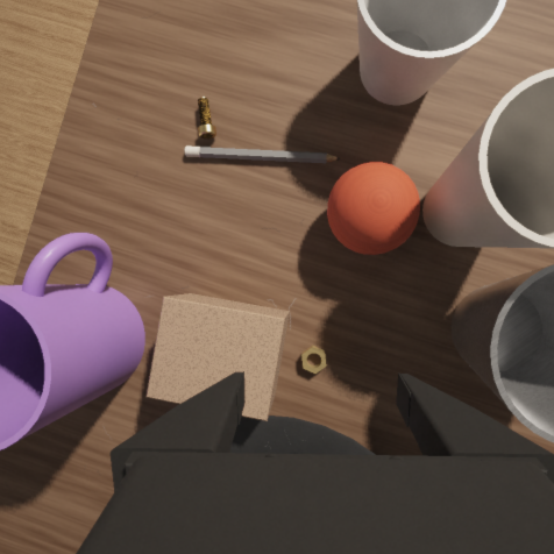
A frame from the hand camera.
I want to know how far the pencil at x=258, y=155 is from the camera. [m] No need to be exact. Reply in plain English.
Roughly 0.26 m.
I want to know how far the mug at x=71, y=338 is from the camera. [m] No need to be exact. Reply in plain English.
Roughly 0.20 m.
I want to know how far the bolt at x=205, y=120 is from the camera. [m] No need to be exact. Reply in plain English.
Roughly 0.26 m.
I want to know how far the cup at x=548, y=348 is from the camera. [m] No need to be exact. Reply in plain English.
Roughly 0.24 m.
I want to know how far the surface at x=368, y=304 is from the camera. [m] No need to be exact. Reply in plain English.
Roughly 0.26 m.
